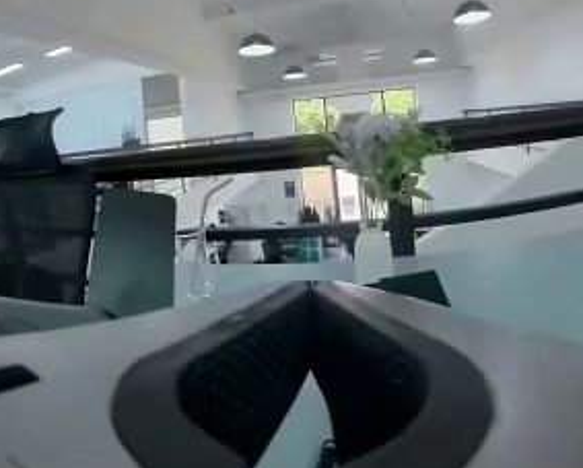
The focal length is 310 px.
(1) Guess how far pixel column 491, row 299 is from the lens. Answer in centimetres. Answer in a sentence.
Solution: The distance between the lens and pixel column 491, row 299 is 47 cm.
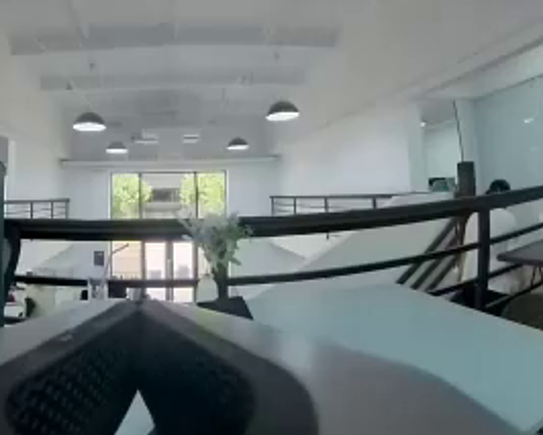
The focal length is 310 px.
(2) Guess how far pixel column 115, row 123 is from the lens. Answer in centimetres. Answer in a sentence.
Solution: The distance between the lens and pixel column 115, row 123 is 589 cm.
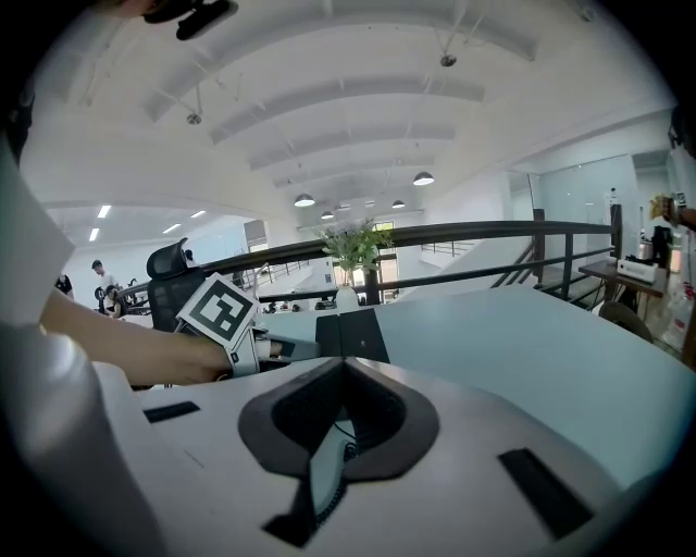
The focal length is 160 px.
(3) Guess how far pixel column 204, row 259 is from the lens. Answer in centimetres. Answer in a sentence.
Solution: The distance between the lens and pixel column 204, row 259 is 486 cm.
